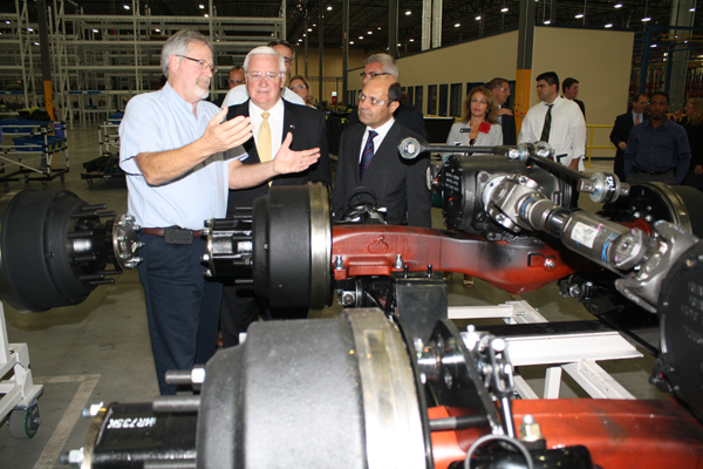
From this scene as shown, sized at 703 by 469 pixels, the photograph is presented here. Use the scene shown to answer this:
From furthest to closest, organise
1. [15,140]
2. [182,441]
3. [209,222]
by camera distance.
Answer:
[15,140]
[209,222]
[182,441]

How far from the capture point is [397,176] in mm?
2262

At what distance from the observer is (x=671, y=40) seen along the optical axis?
37.1ft

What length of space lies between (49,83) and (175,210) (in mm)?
13018

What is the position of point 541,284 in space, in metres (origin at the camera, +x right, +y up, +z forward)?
(0.60, -0.16, 1.52)

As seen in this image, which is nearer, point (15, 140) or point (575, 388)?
point (575, 388)

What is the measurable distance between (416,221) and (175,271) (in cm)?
106

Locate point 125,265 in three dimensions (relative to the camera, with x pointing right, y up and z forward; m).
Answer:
(-0.64, -0.09, 1.37)

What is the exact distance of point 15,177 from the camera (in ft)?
25.0

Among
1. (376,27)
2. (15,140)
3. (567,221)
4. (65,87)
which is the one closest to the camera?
(567,221)

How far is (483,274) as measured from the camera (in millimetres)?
1488

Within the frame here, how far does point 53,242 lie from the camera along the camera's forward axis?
1.23 metres

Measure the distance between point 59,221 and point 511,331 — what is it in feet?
4.28

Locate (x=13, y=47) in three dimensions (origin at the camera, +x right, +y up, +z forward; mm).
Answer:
(-9989, 5522, 14273)

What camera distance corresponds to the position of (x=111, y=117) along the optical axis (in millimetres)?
9102

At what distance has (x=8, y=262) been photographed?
121cm

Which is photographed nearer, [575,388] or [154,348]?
[154,348]

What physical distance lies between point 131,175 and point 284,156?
531 mm

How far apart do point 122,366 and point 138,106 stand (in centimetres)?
165

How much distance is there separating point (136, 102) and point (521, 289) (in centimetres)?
143

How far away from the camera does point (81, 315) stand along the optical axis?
332 centimetres

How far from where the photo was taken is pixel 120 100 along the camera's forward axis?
13.5 meters
